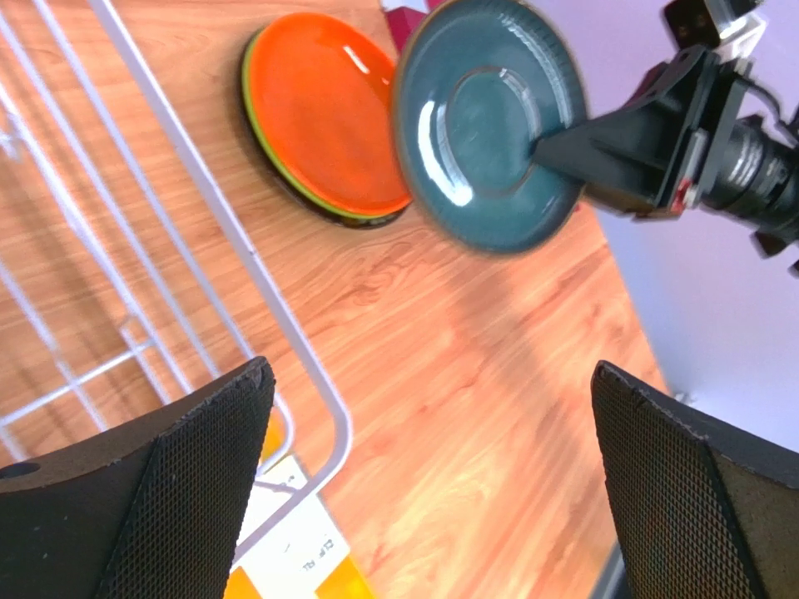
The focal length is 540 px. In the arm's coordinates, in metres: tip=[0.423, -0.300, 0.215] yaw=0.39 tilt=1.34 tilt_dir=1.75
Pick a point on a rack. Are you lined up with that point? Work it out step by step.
Rack: pixel (13, 144)
Spot straight below the gripper: (176, 441)
Offset right in the image ≈ -0.105 m
Offset up in the image ≈ 0.131 m
Image right, in the arm's axes = (cos(yaw), sin(yaw)) = (cos(0.39), sin(0.39)) = (0.925, 0.380)
Image up, in the arm's axes = (-sin(yaw), cos(yaw)) = (-0.380, 0.925)
Move = offset right * image right + offset up * image up = -0.105 * (0.925, 0.380) + 0.131 * (-0.380, 0.925) = (-0.147, 0.081) m
Target = tip + move = (0.423, -0.300) + (-0.147, 0.081) = (0.276, -0.219) m
Distance to move = sqrt((-0.147)^2 + 0.081^2) = 0.168 m
Lined up (within 0.02 m)? 0.168 >= 0.02, so no
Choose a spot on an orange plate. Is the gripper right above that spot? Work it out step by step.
Orange plate: pixel (320, 69)
Spot straight below the gripper: (176, 441)
Offset right in the image ≈ 0.047 m
Offset up in the image ≈ 0.274 m
Image right, in the arm's axes = (cos(yaw), sin(yaw)) = (cos(0.39), sin(0.39)) = (0.925, 0.380)
Image up, in the arm's axes = (-sin(yaw), cos(yaw)) = (-0.380, 0.925)
Move = offset right * image right + offset up * image up = 0.047 * (0.925, 0.380) + 0.274 * (-0.380, 0.925) = (-0.061, 0.271) m
Target = tip + move = (0.423, -0.300) + (-0.061, 0.271) = (0.362, -0.029) m
Distance to move = sqrt((-0.061)^2 + 0.271^2) = 0.278 m
Lined up (within 0.02 m)? 0.278 >= 0.02, so no
